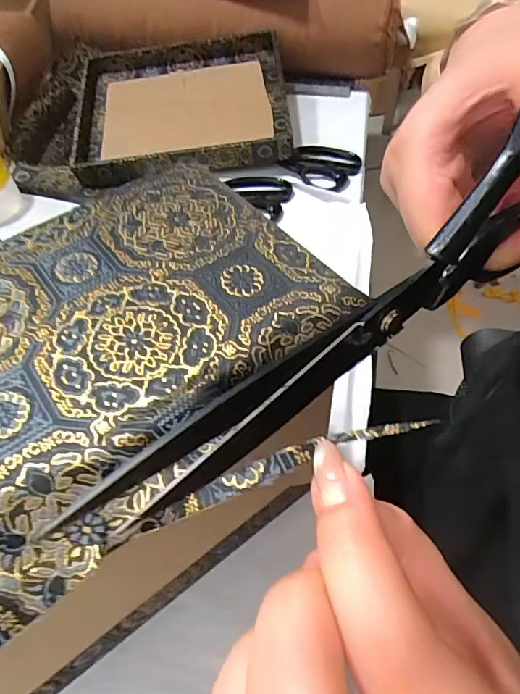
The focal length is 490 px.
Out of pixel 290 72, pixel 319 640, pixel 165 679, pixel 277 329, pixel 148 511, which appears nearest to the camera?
pixel 319 640

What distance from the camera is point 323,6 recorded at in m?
0.612

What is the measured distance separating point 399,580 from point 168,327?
113mm

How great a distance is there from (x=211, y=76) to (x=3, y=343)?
0.583 metres

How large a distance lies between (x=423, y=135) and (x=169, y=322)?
0.436ft

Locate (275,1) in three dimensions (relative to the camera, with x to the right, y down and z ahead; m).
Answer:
(0.020, -0.439, 0.612)

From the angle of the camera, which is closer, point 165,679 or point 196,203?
point 196,203

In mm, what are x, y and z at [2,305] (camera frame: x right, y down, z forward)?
(-99, -16, 190)

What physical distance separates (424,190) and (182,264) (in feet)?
0.347

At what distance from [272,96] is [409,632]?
0.643m

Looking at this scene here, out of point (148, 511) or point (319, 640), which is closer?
point (319, 640)

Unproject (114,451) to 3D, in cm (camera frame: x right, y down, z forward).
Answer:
(-4.4, 3.2, 15.1)

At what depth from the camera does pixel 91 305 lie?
0.188 m

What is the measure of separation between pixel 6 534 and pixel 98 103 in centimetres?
64.9

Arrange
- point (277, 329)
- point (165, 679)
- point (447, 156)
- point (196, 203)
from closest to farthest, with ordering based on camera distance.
point (277, 329), point (447, 156), point (196, 203), point (165, 679)

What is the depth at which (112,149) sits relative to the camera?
1.936 ft

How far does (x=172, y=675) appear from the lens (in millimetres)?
289

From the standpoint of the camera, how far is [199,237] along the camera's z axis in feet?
0.684

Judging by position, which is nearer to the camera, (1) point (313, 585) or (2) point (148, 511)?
(1) point (313, 585)

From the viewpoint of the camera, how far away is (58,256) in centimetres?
20.6

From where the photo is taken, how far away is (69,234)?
8.41 inches

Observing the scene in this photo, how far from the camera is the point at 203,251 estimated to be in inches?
8.00

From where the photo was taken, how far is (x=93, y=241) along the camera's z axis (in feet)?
0.686
